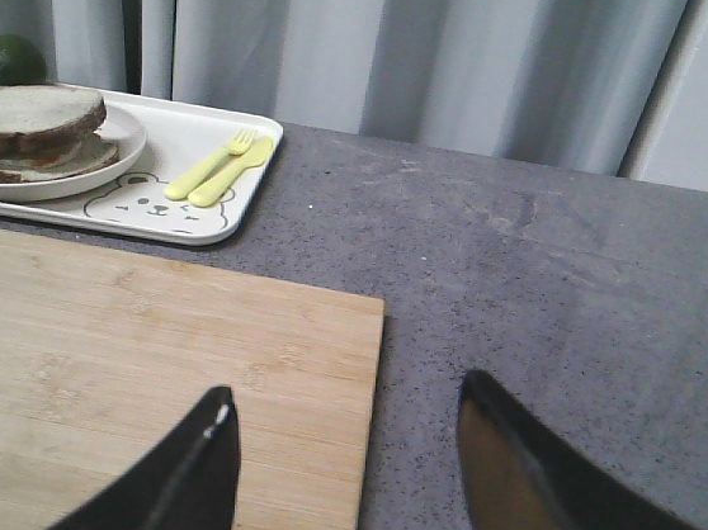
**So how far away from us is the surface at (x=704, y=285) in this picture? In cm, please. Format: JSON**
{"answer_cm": 54}

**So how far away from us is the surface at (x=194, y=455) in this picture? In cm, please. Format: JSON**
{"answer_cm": 9}

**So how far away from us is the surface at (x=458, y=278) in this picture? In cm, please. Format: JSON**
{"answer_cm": 50}

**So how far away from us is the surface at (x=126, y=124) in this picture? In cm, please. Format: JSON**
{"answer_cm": 62}

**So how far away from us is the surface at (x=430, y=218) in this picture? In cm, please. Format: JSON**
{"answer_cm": 58}

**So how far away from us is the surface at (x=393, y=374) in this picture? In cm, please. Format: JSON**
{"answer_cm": 40}

